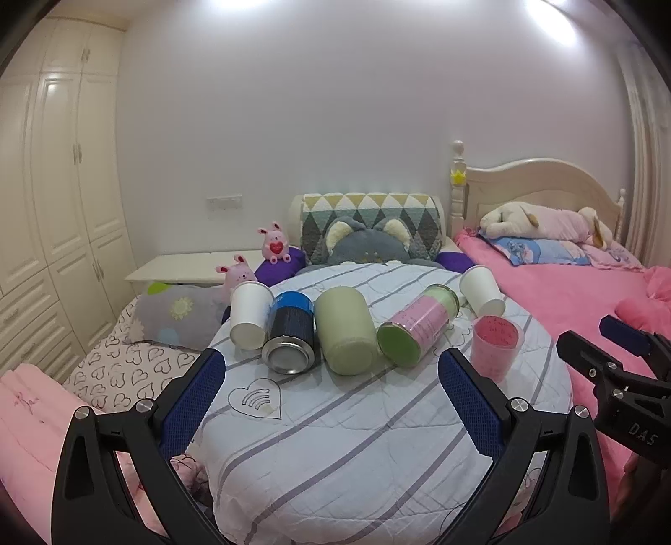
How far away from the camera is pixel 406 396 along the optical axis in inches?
10.11

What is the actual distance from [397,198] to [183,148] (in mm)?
1260

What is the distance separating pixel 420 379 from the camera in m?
0.28

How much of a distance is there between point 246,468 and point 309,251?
1.03 meters

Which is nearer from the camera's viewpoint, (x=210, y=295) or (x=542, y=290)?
(x=542, y=290)

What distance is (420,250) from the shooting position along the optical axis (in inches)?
42.93

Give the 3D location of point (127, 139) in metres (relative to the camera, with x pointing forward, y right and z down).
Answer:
(1.186, -1.397, -0.939)

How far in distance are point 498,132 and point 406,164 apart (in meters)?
0.59

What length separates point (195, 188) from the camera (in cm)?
133.8

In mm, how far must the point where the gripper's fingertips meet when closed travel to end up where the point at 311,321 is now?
201

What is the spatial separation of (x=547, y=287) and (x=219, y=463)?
1.07m

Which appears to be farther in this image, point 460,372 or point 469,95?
point 469,95

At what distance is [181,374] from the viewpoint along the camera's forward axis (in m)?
0.80

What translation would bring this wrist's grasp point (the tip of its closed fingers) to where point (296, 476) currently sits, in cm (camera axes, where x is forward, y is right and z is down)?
(4.4, -2.9, 14.3)

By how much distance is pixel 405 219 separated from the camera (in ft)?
3.68

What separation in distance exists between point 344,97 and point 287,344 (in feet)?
4.07

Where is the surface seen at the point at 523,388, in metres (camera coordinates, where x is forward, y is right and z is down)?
(0.227, 0.238, 0.140)

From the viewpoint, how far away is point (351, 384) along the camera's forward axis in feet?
0.92

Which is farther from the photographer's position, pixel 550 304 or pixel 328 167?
pixel 328 167

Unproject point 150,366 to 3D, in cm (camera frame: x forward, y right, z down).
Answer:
(82.0, -72.8, 37.1)

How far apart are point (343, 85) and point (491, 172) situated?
0.88 meters

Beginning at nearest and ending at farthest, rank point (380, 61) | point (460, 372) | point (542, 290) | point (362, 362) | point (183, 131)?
point (460, 372) → point (362, 362) → point (542, 290) → point (380, 61) → point (183, 131)

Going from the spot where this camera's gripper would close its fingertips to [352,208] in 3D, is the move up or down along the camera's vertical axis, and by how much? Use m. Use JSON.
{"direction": "up", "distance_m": 0.341}

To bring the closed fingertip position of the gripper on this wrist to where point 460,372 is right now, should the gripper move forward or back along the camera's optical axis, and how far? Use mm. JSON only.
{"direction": "back", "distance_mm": 44}

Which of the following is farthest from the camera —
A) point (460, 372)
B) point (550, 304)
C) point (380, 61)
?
point (380, 61)

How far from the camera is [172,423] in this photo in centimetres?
6.2

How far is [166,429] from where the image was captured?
58 millimetres
